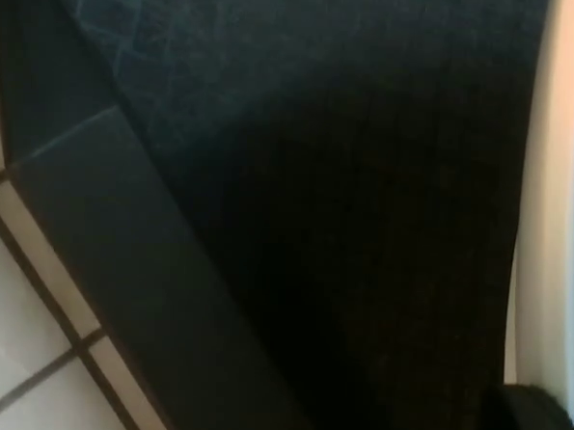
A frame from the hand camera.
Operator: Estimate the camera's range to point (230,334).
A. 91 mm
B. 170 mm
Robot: B
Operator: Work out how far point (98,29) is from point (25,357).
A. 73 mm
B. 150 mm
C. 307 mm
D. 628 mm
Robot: A
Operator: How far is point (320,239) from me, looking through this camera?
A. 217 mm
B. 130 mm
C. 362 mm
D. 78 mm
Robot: A
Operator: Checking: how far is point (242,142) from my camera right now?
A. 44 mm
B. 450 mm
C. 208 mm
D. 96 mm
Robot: C
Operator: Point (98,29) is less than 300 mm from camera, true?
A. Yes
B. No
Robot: A
